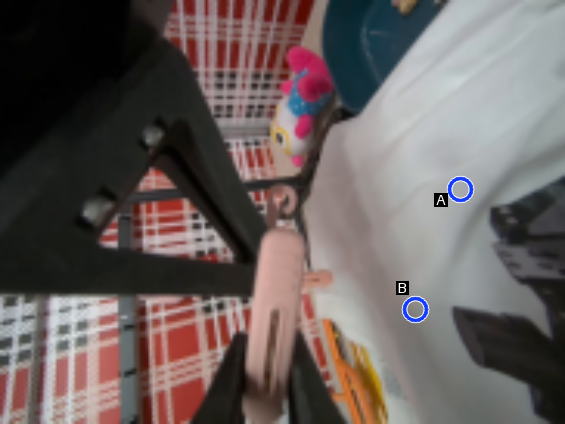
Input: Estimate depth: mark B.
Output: 16.2 centimetres
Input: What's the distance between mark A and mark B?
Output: 8.3 centimetres
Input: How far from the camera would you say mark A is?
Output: 11.6 centimetres
